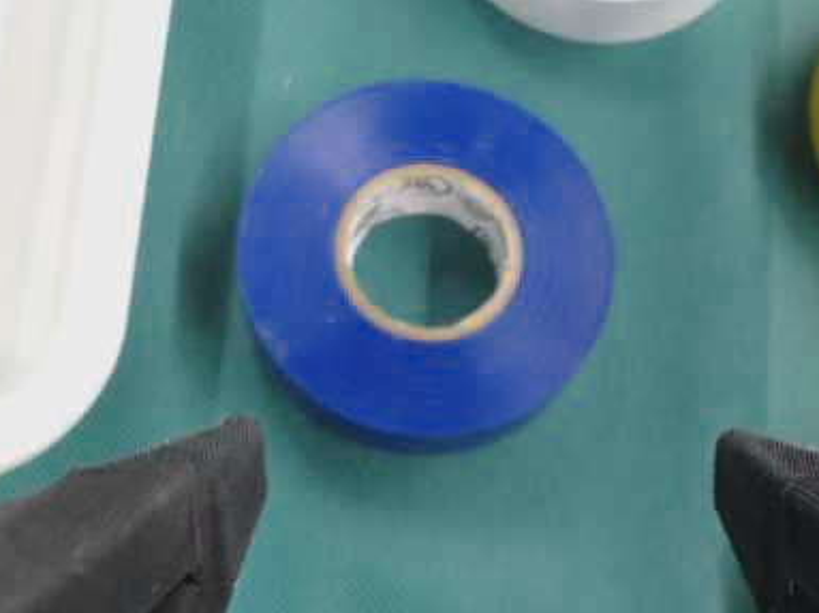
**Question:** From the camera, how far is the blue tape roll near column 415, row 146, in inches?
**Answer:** About 10.8 in

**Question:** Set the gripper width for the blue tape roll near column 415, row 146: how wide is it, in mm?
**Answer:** About 74 mm

